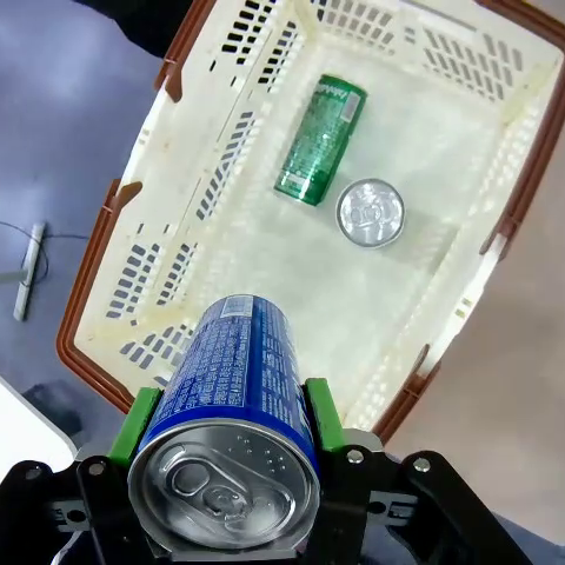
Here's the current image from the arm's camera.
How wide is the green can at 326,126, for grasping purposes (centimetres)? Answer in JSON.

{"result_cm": 4.8}

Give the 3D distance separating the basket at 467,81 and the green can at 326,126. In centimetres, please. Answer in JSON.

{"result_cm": 14.5}

